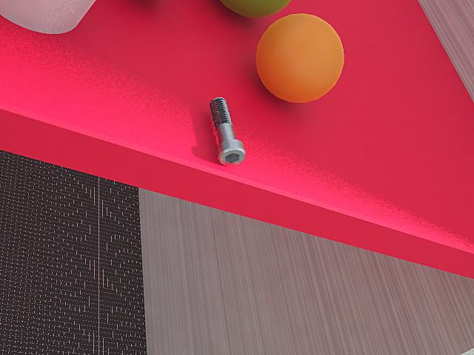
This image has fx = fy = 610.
The camera's distance to the spot at (305, 28) comes out to 0.370 m.
From where the picture was taken, the bolt located at (226, 134) is about 0.329 m away.
The ball located at (299, 58) lies at roughly 0.367 m from the camera.
The spot at (118, 255) is at a depth of 1.187 m.
From the camera's viewpoint, the farther of the spot at (332, 14) and the spot at (293, 96) is the spot at (332, 14).
In camera coordinates, the spot at (330, 98) has a depth of 0.450 m.
